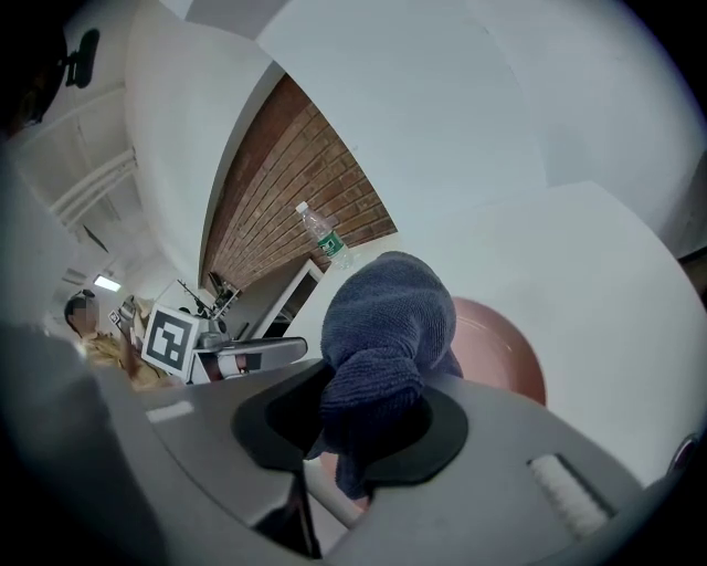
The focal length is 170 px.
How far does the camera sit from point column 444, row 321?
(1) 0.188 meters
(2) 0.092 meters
(2) 0.092 meters
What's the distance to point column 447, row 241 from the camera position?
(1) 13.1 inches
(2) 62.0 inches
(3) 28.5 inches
(1) 13.1 inches
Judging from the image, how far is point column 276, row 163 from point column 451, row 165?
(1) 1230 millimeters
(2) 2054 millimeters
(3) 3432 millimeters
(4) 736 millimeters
(4) 736 millimeters
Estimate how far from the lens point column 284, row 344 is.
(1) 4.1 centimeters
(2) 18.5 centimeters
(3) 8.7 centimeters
(2) 18.5 centimeters
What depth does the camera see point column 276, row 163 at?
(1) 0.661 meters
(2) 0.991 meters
(1) 0.661 meters
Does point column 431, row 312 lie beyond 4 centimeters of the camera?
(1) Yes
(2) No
(1) Yes
